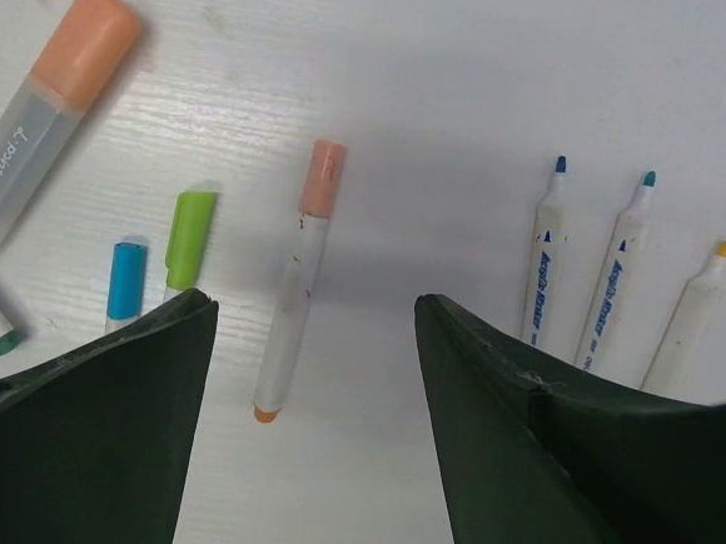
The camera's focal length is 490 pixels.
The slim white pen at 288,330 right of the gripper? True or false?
False

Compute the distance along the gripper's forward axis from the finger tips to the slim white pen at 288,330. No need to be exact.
1 in

